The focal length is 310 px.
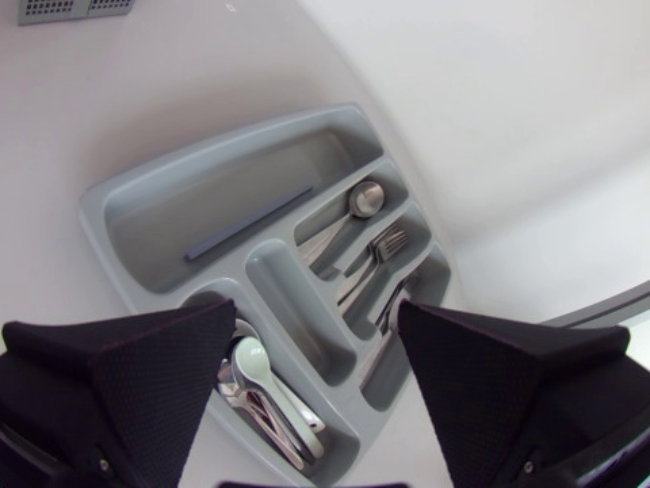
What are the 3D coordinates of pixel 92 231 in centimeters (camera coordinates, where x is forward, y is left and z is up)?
(14.2, 13.5, 0.6)

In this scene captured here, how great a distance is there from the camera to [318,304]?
9.45 inches

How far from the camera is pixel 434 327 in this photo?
80 millimetres

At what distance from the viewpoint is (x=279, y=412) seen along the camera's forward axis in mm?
213

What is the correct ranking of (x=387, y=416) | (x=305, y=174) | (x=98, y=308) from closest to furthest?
(x=98, y=308) < (x=387, y=416) < (x=305, y=174)

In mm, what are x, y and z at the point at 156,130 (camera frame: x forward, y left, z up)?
(226, 147, 97)

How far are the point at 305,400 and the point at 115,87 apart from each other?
31.5 centimetres

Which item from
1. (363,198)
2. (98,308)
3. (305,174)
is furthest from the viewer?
(363,198)

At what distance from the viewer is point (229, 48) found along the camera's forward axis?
1.080 ft

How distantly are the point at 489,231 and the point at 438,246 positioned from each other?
33.8cm

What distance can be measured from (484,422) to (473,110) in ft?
2.081

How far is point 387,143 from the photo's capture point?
1.871 feet

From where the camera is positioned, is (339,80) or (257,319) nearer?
(257,319)

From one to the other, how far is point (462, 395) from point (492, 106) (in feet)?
2.056

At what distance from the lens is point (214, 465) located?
170 mm

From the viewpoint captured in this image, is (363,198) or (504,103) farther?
(504,103)

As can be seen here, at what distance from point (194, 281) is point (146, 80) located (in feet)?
0.678

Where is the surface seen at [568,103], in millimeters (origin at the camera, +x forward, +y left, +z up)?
(424, -489, 271)

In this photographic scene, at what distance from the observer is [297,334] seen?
25.2cm

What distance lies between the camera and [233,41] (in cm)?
33.9

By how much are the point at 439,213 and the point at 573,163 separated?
0.339 meters

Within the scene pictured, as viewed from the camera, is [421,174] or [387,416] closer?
[387,416]

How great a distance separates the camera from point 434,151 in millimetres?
626
